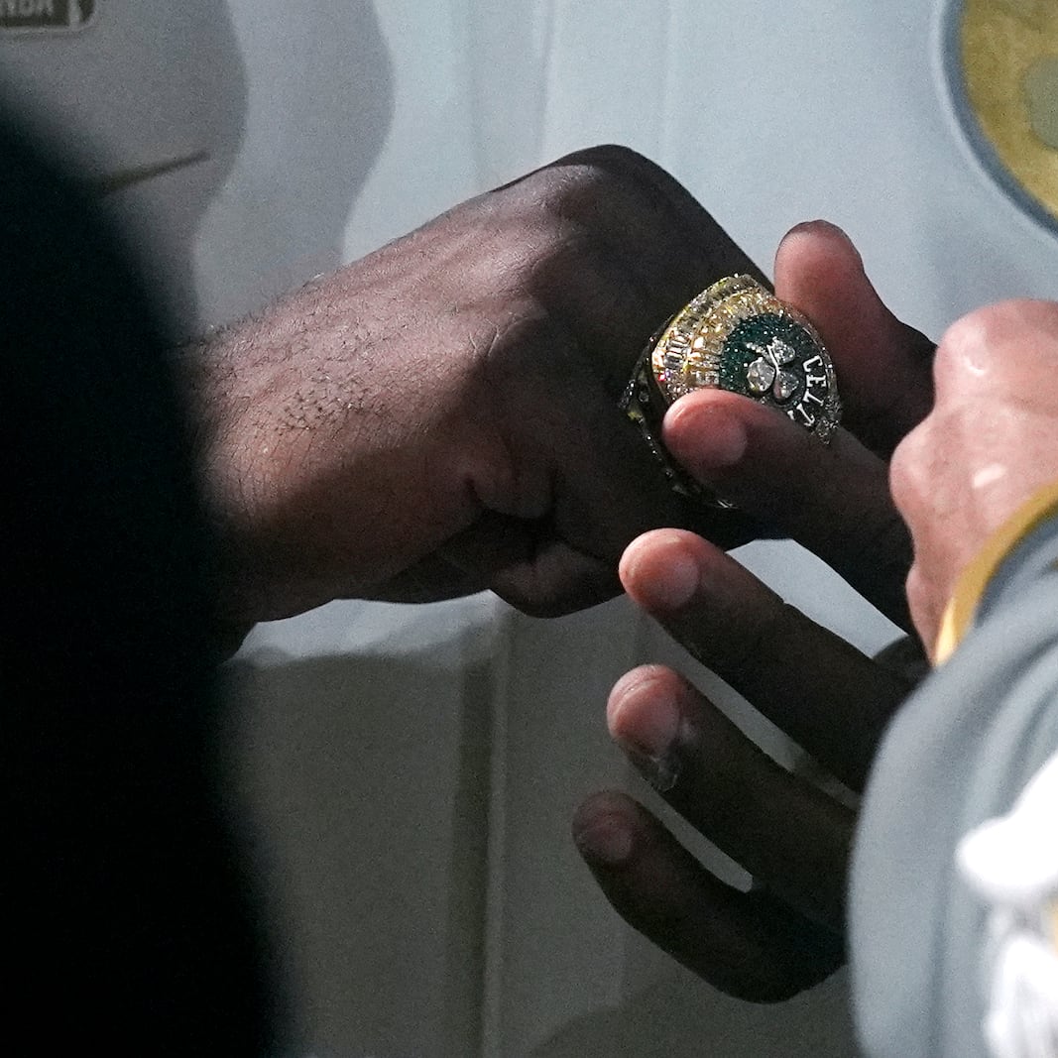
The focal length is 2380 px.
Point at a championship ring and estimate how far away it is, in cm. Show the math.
Pixel: (734, 364)
Edges: (624, 391), (825, 348)
Size in the image = √((825 − 624)² + (391 − 348)²) = 206 px
True size ≈ 4.5 cm
Depth = focal length × true size ÷ size in the image = 2380 × 4.5 ÷ 206 = 52.0 cm
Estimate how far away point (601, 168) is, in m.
0.547
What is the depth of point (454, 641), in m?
0.556
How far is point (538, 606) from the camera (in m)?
0.550
